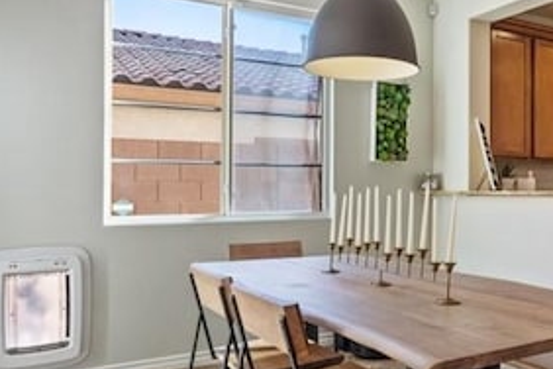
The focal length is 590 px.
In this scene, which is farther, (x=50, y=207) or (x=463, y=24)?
(x=463, y=24)

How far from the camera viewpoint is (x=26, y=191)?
11.8 ft

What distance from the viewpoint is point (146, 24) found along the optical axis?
12.9 feet

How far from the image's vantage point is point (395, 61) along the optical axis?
2.55m

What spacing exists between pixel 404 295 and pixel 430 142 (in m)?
2.71

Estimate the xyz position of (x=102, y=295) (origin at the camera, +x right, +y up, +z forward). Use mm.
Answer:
(-966, -654, 3716)

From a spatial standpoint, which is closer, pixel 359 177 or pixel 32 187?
pixel 32 187

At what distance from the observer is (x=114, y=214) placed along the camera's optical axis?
380cm

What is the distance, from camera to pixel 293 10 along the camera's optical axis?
4.22m

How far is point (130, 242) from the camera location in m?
3.79

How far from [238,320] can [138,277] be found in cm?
194

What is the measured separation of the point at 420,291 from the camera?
217cm

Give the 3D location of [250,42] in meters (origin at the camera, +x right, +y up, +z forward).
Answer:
(-0.14, 0.95, 4.17)

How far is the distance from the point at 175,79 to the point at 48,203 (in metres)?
1.05

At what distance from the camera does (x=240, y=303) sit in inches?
75.8

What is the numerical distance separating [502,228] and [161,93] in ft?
7.80

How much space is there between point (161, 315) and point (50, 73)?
59.9 inches

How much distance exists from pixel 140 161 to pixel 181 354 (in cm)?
122

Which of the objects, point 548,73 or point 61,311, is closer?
point 61,311

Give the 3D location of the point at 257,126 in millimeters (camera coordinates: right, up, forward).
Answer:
(-92, 390, 4182)

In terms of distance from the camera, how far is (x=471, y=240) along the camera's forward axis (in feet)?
13.4
